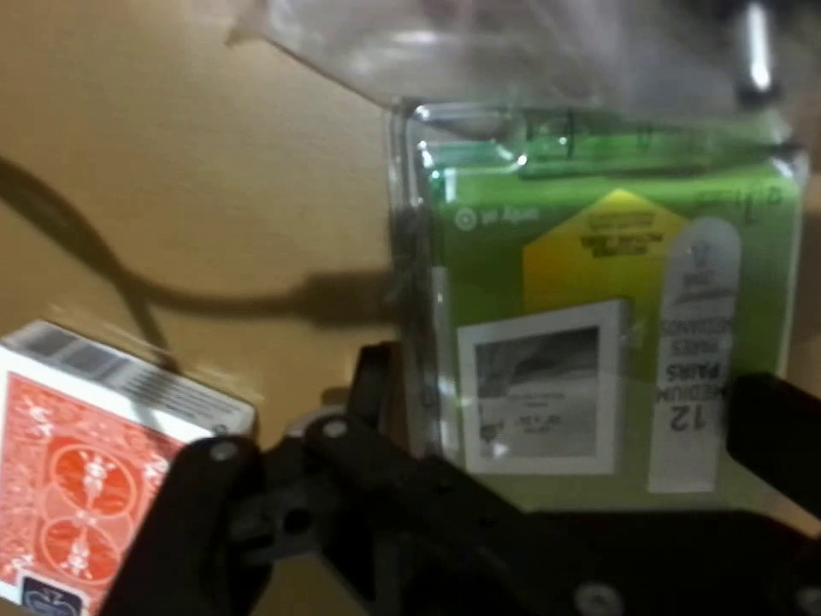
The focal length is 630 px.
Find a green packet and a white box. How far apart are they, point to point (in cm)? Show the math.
Green packet: pixel (594, 229), depth ≈ 13.7 cm
White box: pixel (92, 416), depth ≈ 16.9 cm
Difference across the image ≈ 13.6 cm
Depth difference = 16.9 - 13.7 = 3.2 cm
Total distance = √(difference across the image² + depth difference²) = √(13.6² + 3.2²) = 14.0 cm
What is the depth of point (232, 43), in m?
0.154
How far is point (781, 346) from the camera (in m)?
0.145
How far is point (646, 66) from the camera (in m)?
0.145
